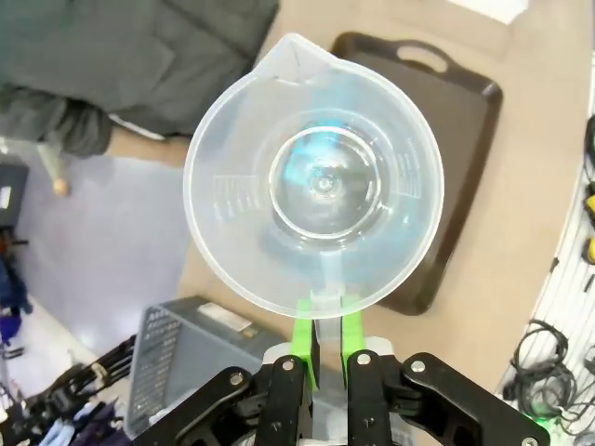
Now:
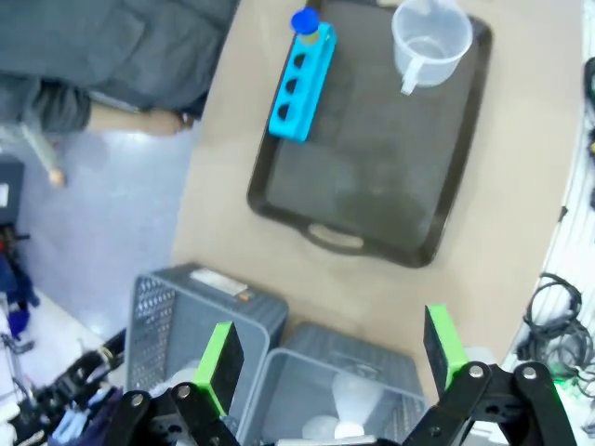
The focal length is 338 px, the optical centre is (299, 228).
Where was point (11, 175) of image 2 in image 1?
[14, 177]
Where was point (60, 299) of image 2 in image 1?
[54, 309]
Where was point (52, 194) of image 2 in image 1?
[54, 202]
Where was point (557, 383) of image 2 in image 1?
[539, 422]
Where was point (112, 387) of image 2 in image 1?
[101, 403]
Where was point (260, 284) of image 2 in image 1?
[264, 322]
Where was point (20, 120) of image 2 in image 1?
[42, 141]
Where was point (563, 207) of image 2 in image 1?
[555, 258]
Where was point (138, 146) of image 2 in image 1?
[146, 166]
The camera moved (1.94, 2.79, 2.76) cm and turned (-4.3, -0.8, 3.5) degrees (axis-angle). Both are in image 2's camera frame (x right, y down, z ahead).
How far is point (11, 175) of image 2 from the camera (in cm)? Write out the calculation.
Same point in image 1: (14, 177)
Lens distortion: too large to triangulate
Depth ≈ 181.0 cm
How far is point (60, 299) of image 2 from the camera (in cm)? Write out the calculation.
Same point in image 1: (54, 309)
Lens distortion: too large to triangulate
Depth ≈ 194.1 cm
